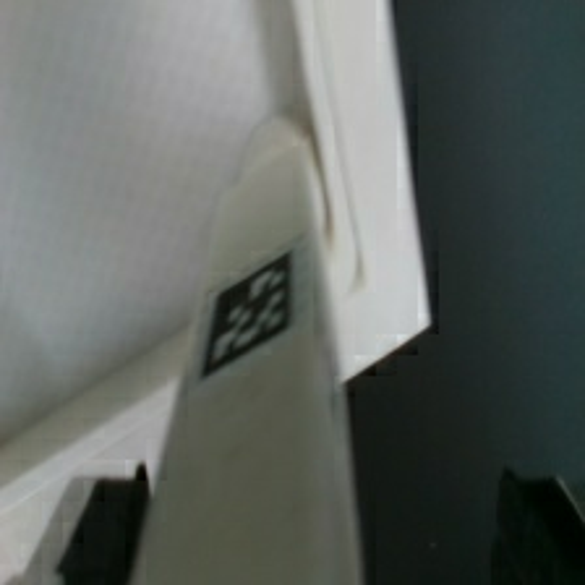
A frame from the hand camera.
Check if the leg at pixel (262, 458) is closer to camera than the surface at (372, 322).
Yes
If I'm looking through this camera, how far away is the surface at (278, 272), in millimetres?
Approx. 97 millimetres
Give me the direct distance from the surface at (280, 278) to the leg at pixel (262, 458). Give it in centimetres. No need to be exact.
Approx. 3 centimetres
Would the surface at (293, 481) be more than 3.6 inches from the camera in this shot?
No
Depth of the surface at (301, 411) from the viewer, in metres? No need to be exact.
Approx. 0.07 metres
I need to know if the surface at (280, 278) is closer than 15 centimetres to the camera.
Yes
